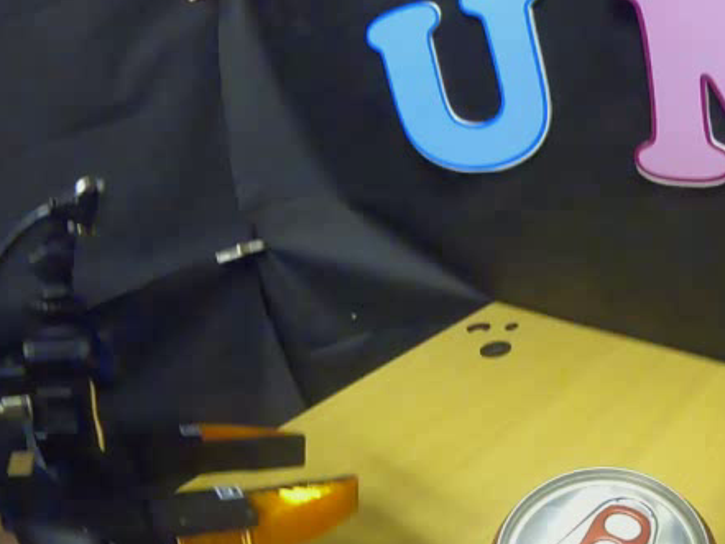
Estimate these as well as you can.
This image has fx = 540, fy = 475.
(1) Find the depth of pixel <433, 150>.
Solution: About 0.769 metres.
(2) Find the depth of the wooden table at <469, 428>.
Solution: About 0.662 metres.
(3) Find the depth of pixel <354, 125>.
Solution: About 0.891 metres.
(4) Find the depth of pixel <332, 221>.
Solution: About 1.045 metres.
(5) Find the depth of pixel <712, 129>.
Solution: About 0.426 metres.
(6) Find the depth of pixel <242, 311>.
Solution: About 1.100 metres.
